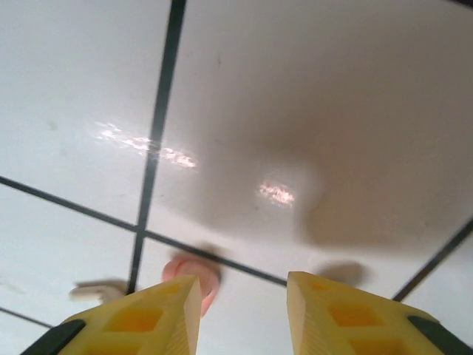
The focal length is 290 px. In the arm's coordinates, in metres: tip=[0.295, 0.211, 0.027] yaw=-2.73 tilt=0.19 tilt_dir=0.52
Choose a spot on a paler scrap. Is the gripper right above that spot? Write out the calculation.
Paler scrap: pixel (92, 291)
Where the gripper would land: (251, 251)
Offset right in the picture ≈ -0.074 m
Offset up in the picture ≈ -0.033 m
Picture right, in the arm's axes = (cos(yaw), sin(yaw)) = (cos(-2.73), sin(-2.73)) = (-0.916, -0.400)
Picture up, in the arm's axes = (-sin(yaw), cos(yaw)) = (0.400, -0.916)
Move = offset right · picture right + offset up · picture up = -0.074 · (-0.916, -0.400) + (-0.033) · (0.400, -0.916) = (0.055, 0.060) m
New position = tip + move = (0.295, 0.211) + (0.055, 0.060) = (0.350, 0.271) m
Distance to move = √(0.055² + 0.060²) = 0.081 m
Lined up (within 0.02 m)? 0.081 ≥ 0.02, so no
